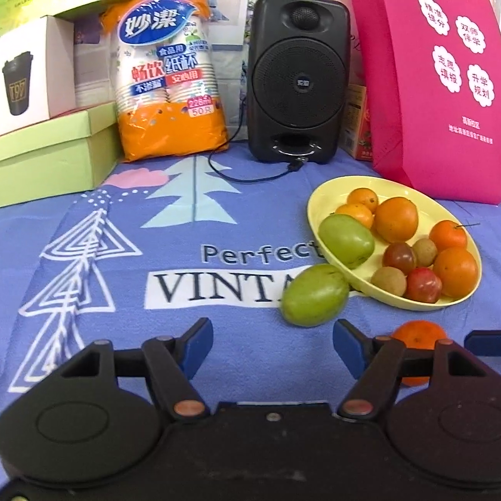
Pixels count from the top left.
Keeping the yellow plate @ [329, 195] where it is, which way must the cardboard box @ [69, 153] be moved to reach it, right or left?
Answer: right
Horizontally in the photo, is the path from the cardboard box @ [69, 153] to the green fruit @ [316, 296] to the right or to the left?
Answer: right
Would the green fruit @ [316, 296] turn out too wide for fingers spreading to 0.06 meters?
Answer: No
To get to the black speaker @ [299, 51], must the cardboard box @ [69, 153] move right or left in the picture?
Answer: right
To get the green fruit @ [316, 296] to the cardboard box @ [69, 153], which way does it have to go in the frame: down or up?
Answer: up
